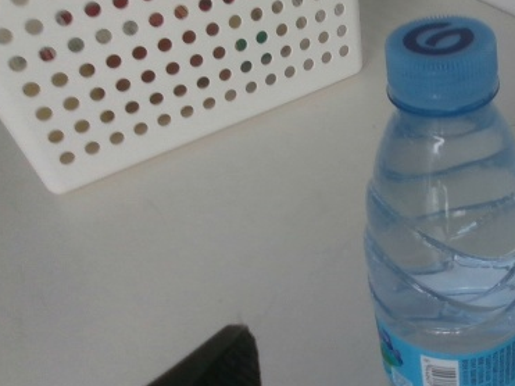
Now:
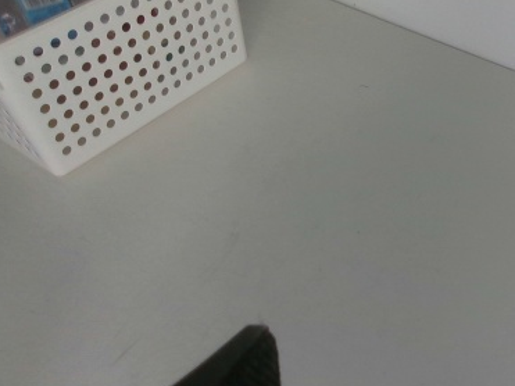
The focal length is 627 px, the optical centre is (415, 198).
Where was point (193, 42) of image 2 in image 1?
[281, 32]
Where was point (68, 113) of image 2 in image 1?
[71, 102]
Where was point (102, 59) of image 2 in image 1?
[132, 31]
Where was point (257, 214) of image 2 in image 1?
[297, 305]
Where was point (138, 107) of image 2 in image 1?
[186, 111]
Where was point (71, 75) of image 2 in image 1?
[78, 47]
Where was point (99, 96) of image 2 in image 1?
[123, 85]
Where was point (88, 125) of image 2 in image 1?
[103, 126]
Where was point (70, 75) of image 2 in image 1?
[75, 47]
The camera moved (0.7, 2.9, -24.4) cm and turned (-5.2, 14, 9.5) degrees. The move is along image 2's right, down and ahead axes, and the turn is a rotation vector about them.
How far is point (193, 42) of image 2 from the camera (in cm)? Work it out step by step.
Match in image 1: (281, 32)
Lens distortion: small
Without the rotation = (281, 32) rotated by (5.2, -14, -9.5) degrees = (67, -8)
Shift in x = 67 − 193 = -126 px
Pixels from centre = 67 − 415 = -348 px
Depth = (focal length × move right − pixels from centre × move ahead) / shift = (627 × 0.7 − (-348) × (-24.4)) / (-126) = (438.9 − 8491.2) / (-126) = -8052.3 / (-126) = 63.9 cm
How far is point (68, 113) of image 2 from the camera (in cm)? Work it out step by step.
Match in image 1: (71, 102)
Lens distortion: small
Without the rotation = (71, 102) rotated by (5.2, -14, -9.5) degrees = (-193, 103)
Shift in x = -193 − 68 = -261 px
Pixels from centre = -193 − 415 = -608 px
Depth = (focal length × move right − pixels from centre × move ahead) / shift = (627 × 0.7 − (-608) × (-24.4)) / (-261) = (438.9 − 14835.2) / (-261) = -14396.3 / (-261) = 55.2 cm
